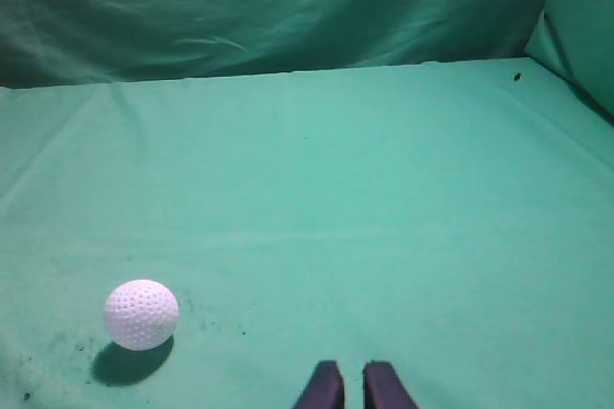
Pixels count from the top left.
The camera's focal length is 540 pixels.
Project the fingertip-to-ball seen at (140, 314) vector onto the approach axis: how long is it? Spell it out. sixteen centimetres
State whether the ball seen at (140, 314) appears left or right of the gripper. left
